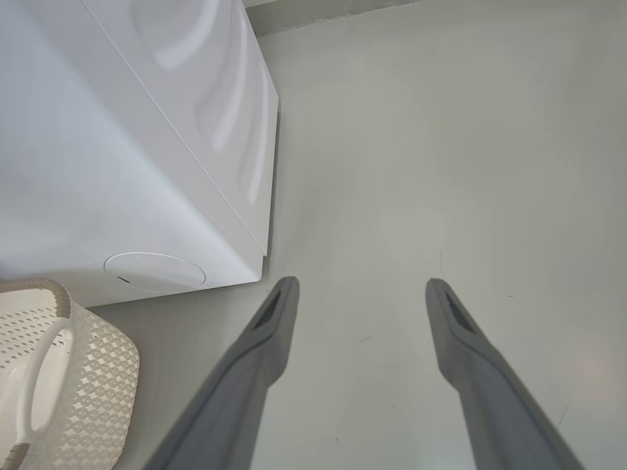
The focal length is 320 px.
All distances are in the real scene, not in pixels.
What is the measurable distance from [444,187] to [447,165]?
0.133 feet

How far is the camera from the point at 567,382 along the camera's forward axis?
10.50 inches

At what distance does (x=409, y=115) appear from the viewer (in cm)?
51.2

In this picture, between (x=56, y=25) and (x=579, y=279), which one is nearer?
(x=56, y=25)

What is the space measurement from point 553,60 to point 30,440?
816 millimetres

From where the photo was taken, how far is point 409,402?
304 mm

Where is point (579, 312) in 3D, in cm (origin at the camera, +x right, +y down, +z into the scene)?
(27.4, 8.0, 29.1)

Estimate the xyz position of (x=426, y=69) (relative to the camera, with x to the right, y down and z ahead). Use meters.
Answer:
(0.209, -0.307, 0.561)

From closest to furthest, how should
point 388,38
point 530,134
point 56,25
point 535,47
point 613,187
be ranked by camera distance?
point 56,25 < point 613,187 < point 530,134 < point 535,47 < point 388,38

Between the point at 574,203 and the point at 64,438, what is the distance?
1.929ft

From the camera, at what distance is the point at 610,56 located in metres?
0.453

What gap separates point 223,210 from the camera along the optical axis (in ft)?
1.115

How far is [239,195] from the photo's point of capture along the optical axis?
38.0 cm

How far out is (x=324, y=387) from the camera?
0.339 m

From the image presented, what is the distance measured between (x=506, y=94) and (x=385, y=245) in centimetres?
33.3

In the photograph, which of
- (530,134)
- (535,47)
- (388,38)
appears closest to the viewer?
(530,134)

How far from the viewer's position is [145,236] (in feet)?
1.071

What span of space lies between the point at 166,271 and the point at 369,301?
238 millimetres

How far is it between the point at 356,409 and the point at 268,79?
52.2cm

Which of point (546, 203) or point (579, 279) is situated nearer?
point (579, 279)

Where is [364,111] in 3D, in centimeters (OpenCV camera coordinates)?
(9.0, -21.5, 54.7)

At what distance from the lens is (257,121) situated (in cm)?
47.5

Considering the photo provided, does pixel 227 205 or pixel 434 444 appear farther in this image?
pixel 227 205
